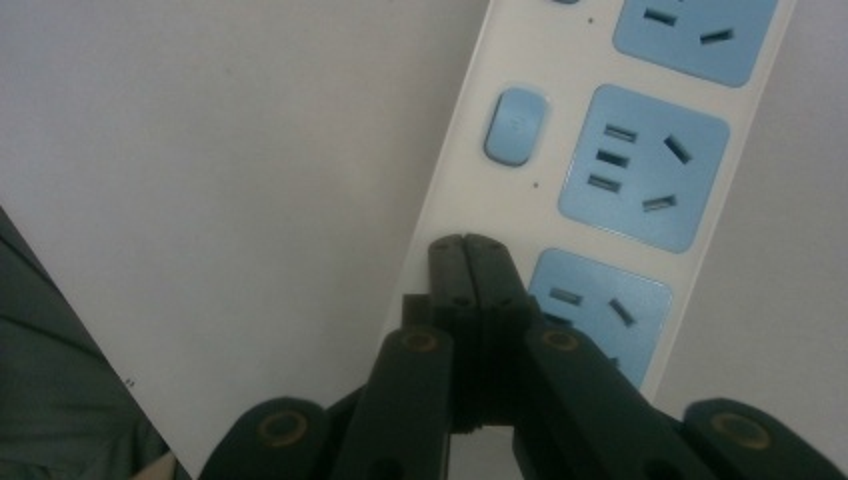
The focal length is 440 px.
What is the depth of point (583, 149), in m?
0.106
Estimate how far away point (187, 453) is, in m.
0.142
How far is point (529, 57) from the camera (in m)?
0.106
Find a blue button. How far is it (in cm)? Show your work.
Location: (515, 125)
Edges: (503, 163), (526, 91)
Size in pixels = √((526 - 503)² + (163 - 91)²) = 76 px
Physical size ≈ 1.8 cm
Distance from the camera = focal length · physical size / size in pixels = 440 · 1.8 / 76 = 10.4 cm
